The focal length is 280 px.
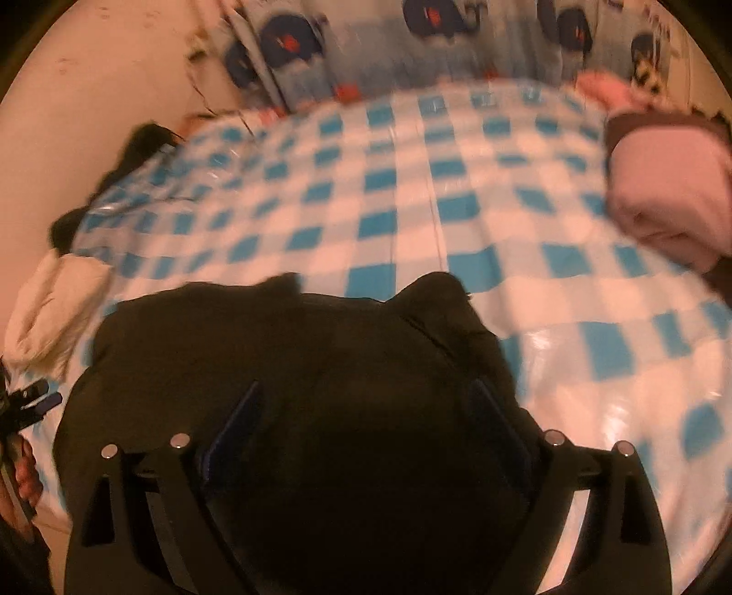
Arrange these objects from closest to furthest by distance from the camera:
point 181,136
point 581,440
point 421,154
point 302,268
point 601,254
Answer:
point 581,440 < point 601,254 < point 302,268 < point 421,154 < point 181,136

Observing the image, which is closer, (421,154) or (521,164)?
(521,164)

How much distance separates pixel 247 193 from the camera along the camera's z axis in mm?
537

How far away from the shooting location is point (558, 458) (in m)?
0.07

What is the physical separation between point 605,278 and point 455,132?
0.39m

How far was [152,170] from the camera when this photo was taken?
1.684 feet

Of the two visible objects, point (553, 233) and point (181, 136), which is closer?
point (553, 233)

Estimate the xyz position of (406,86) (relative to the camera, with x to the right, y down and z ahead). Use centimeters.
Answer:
(12.5, -69.5, 68.2)

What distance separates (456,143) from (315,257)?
32.8 cm

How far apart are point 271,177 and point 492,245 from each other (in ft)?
1.56

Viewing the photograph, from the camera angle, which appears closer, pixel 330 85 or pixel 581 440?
pixel 581 440

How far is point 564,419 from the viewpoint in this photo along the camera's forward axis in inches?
6.08

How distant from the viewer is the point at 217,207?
1.769 feet

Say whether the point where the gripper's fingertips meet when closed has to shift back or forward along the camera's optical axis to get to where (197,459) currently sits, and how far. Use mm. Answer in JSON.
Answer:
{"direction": "back", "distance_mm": 60}

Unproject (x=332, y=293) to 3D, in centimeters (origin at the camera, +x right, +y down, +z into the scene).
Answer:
(-3.8, -1.5, 30.6)

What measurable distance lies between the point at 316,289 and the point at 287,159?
15.49 inches

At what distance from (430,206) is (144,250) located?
62.3 centimetres

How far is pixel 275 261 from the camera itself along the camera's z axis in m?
0.38

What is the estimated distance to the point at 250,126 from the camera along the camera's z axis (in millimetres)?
635

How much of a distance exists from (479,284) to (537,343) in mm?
81

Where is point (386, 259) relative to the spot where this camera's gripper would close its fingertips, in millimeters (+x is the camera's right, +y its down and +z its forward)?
(21, -91, 189)

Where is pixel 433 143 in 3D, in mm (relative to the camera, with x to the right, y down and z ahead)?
(120, -297, 441)

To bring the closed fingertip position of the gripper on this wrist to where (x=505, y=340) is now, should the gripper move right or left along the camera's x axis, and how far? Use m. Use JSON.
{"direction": "right", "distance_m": 0.113}

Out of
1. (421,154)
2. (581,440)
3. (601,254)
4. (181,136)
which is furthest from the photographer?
(181,136)

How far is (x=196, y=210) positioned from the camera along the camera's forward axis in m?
0.54

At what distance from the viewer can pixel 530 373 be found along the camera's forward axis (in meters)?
0.19

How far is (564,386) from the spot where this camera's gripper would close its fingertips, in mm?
156
